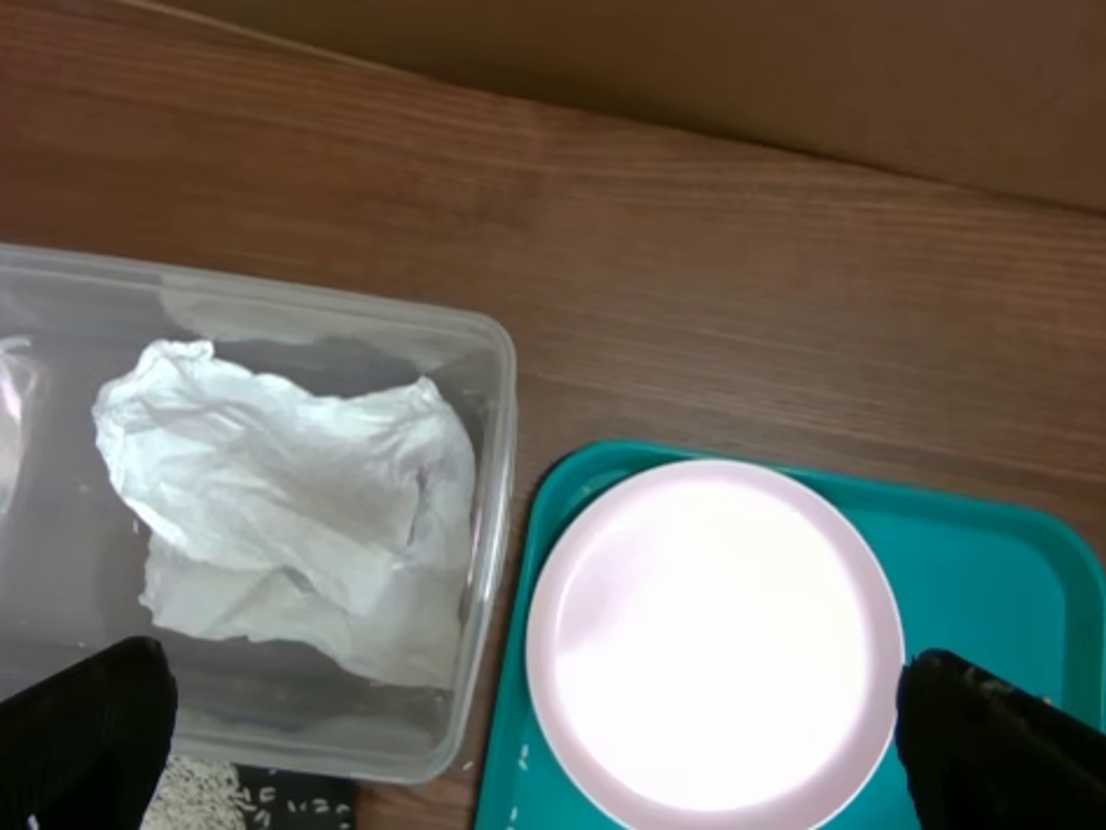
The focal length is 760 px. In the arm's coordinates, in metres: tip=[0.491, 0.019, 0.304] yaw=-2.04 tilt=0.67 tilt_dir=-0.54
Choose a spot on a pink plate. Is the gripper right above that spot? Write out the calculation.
Pink plate: pixel (716, 623)
Going straight down, the gripper lands at: (505, 599)
Error right in the picture ≈ 0.110 m
Error up in the picture ≈ -0.011 m
Picture right, in the arm's axes = (cos(yaw), sin(yaw)) = (cos(-2.04), sin(-2.04)) = (-0.452, -0.892)
Picture up, in the arm's axes = (-sin(yaw), cos(yaw)) = (0.892, -0.452)
Move = error right * picture right + error up * picture up = 0.110 * (-0.452, -0.892) + (-0.011) * (0.892, -0.452) = (-0.060, -0.093) m
New position = tip + move = (0.491, 0.019) + (-0.060, -0.093) = (0.431, -0.074) m
Length of the move = sqrt((-0.060)^2 + (-0.093)^2) = 0.111 m
Lined up (within 0.02 m)? 0.111 >= 0.02, so no
